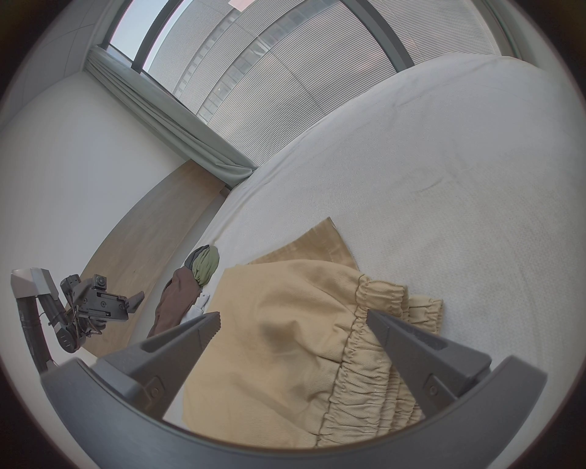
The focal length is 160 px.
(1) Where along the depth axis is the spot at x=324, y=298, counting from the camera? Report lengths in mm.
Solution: approximately 105 mm
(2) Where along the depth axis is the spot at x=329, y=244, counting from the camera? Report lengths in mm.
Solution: approximately 159 mm
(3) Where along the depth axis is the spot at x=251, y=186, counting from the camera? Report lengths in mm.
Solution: approximately 776 mm
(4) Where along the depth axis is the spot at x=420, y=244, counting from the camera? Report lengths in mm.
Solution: approximately 100 mm
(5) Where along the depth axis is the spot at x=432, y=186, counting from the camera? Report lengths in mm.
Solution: approximately 115 mm
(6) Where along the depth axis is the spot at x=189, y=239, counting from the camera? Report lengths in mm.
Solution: approximately 937 mm
